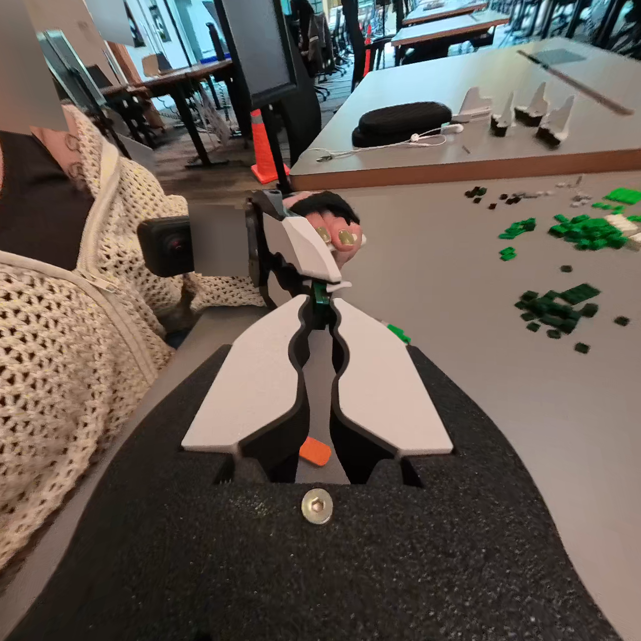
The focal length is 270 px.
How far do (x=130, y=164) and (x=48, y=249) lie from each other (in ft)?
0.527

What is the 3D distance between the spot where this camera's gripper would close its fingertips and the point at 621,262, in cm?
35.5

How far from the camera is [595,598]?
0.141 meters

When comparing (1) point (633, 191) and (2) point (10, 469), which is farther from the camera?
(1) point (633, 191)

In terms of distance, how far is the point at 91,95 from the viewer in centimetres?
148.2

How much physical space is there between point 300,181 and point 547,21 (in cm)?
710.0

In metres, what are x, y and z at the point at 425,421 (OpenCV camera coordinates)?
(0.027, 0.026, 0.069)

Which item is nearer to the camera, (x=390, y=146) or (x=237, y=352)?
(x=237, y=352)

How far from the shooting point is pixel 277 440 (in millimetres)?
68

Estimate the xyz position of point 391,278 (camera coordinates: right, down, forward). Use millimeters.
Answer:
(87, -52, 331)

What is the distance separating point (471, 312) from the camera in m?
0.276

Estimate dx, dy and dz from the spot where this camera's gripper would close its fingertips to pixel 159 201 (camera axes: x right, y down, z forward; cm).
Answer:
(-19.7, -13.5, 18.5)

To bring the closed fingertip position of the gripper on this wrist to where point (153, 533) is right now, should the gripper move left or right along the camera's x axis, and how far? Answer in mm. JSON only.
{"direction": "left", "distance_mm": 29}

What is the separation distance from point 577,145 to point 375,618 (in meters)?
0.633

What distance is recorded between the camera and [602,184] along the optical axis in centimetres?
38.7

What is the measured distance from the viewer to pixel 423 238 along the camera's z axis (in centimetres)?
37.4

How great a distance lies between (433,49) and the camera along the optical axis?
2.079 metres

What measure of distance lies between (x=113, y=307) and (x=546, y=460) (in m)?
0.355

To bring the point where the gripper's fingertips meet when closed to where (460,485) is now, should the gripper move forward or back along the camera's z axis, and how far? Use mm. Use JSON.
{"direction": "back", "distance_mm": 87}

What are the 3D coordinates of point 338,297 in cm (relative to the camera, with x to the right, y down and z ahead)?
(2.2, -2.8, 32.4)

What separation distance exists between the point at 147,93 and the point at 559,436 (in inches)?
188.28

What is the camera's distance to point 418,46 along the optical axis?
2095 mm

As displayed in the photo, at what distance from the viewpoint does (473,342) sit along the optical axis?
0.254m

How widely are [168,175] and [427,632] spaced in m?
3.896

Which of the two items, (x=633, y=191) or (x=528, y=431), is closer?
(x=528, y=431)

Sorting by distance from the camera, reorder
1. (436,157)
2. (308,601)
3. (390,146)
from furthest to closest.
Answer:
(390,146)
(436,157)
(308,601)

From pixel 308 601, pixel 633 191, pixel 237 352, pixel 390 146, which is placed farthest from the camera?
pixel 390 146
